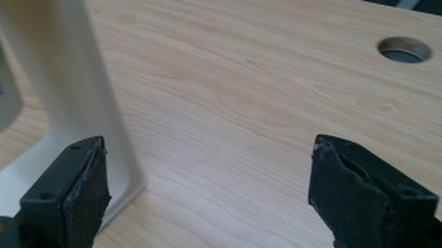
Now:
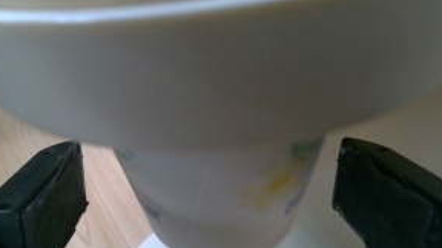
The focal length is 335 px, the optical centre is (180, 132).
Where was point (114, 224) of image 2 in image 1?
out of view
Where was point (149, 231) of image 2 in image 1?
out of view
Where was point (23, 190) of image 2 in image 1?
on the gripper
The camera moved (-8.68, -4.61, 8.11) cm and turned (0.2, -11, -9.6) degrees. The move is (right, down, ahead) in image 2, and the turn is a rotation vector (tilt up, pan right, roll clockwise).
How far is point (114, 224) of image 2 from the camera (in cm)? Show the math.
Same point in image 1: out of view, so can't triangulate
Depth by eye ≈ 23.1 cm
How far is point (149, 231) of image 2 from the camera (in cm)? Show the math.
Same point in image 1: out of view, so can't triangulate
Depth by eye ≈ 22.3 cm
